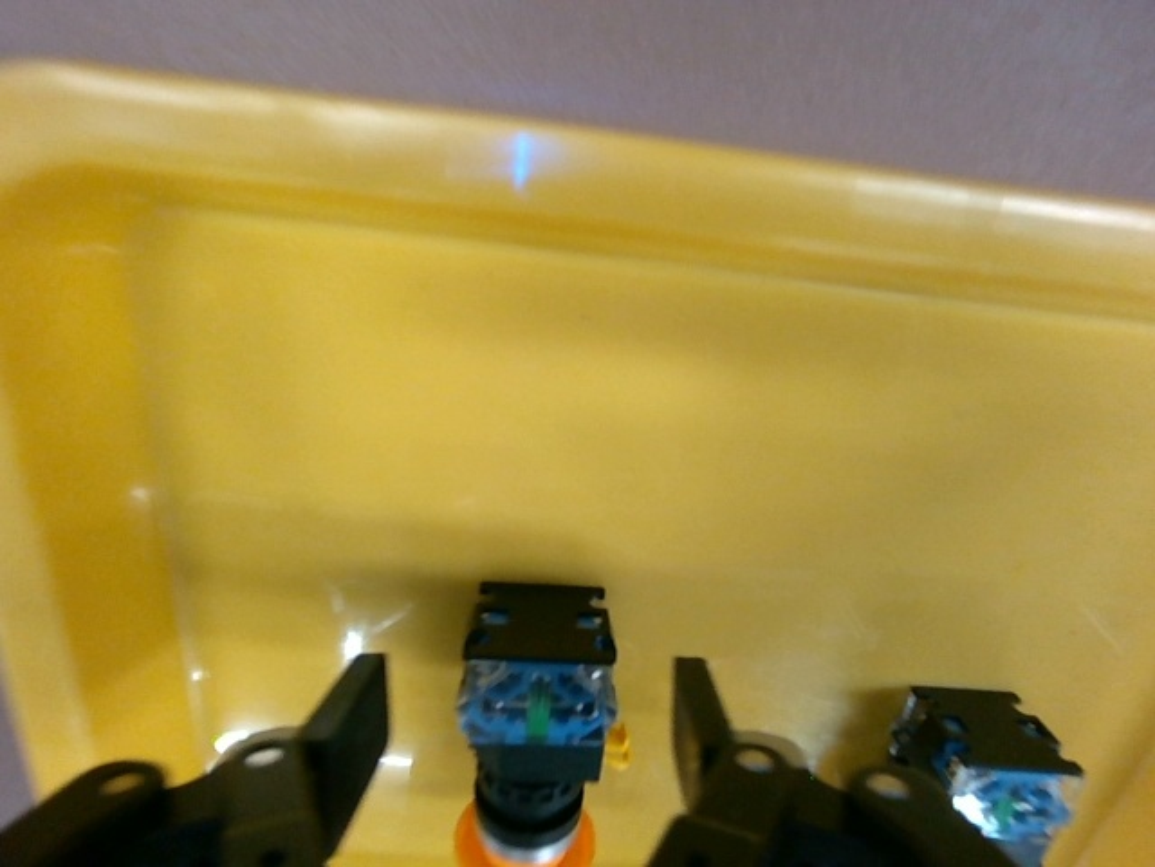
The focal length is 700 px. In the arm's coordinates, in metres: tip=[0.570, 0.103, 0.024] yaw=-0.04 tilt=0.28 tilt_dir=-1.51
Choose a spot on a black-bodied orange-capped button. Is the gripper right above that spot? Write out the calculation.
Black-bodied orange-capped button: at (538, 696)
Going straight down, the gripper lands at: (536, 690)
Gap right in the picture ≈ 0.001 m
Gap up in the picture ≈ 0.003 m
Picture right, in the arm's axes = (cos(yaw), sin(yaw)) = (cos(-0.04), sin(-0.04)) = (0.999, -0.040)
Picture up, in the arm's axes = (-sin(yaw), cos(yaw)) = (0.040, 0.999)
Move = gap right × picture right + gap up × picture up = 0.001 × (0.999, -0.040) + 0.003 × (0.040, 0.999) = (0.001, 0.003) m
Target = tip + move = (0.570, 0.103) + (0.001, 0.003) = (0.571, 0.106) m
Length of the move = √(0.001² + 0.003²) = 0.003 m
Lined up (within 0.02 m)? 0.003 < 0.02, so yes
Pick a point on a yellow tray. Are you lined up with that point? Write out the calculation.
Yellow tray: at (542, 362)
Going straight down, the gripper lands at: (536, 690)
Gap right in the picture ≈ 0.003 m
Gap up in the picture ≈ 0.073 m
Picture right, in the arm's axes = (cos(yaw), sin(yaw)) = (cos(-0.04), sin(-0.04)) = (0.999, -0.040)
Picture up, in the arm's axes = (-sin(yaw), cos(yaw)) = (0.040, 0.999)
Move = gap right × picture right + gap up × picture up = 0.003 × (0.999, -0.040) + 0.073 × (0.040, 0.999) = (0.006, 0.073) m
Target = tip + move = (0.570, 0.103) + (0.006, 0.073) = (0.576, 0.176) m
Length of the move = √(0.006² + 0.073²) = 0.073 m
Lined up (within 0.02 m)? 0.073 ≥ 0.02, so no
